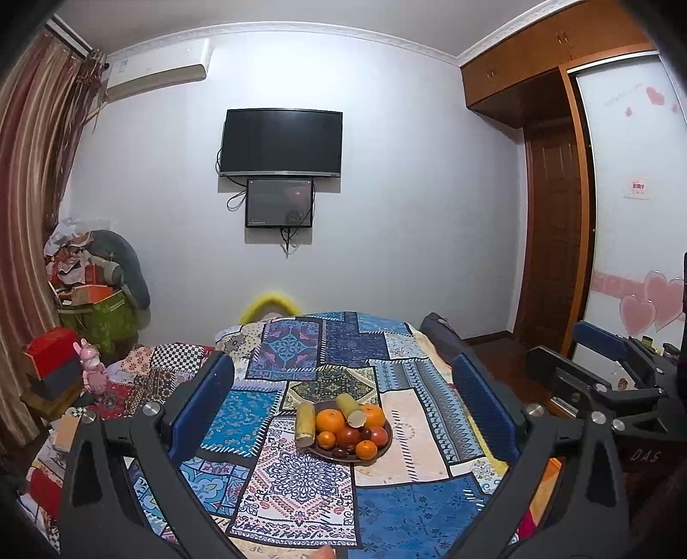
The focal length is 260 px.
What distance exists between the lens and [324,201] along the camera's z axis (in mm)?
1578

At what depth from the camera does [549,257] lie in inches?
67.25

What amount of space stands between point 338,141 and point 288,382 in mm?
1369

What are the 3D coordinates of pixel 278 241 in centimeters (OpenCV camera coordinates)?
(-39.7, -21.5, 155.9)

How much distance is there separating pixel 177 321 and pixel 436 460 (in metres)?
1.68

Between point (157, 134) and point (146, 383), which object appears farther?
point (157, 134)

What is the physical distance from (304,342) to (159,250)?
1.25m

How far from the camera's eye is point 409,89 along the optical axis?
5.069 feet

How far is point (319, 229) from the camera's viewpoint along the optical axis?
160.2 centimetres

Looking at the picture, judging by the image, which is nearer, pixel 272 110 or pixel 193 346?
pixel 193 346

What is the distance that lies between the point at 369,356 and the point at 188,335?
134.2 centimetres

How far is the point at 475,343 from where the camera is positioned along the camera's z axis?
82.27 inches

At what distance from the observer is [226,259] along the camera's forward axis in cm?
149.9

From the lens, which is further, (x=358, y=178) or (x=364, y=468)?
(x=358, y=178)

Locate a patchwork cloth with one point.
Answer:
(408, 508)

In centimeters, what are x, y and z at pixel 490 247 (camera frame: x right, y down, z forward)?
(121.8, -24.6, 195.4)

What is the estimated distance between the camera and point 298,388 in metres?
0.63

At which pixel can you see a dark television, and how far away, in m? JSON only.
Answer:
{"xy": [281, 143], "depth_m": 1.381}

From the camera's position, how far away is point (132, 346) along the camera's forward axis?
1358 millimetres
